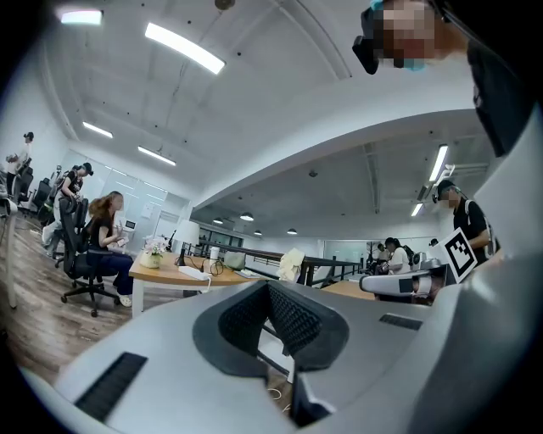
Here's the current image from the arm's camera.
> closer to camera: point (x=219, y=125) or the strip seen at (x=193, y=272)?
the strip seen at (x=193, y=272)
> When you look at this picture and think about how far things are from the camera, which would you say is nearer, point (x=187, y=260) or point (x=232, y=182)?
point (x=187, y=260)
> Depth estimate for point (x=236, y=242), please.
about 20.6 ft
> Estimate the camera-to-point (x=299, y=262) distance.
about 3.2 ft
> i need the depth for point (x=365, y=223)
about 16.7 ft
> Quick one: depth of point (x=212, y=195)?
about 10.4 ft
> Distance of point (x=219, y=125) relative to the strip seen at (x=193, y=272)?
about 11.0 ft
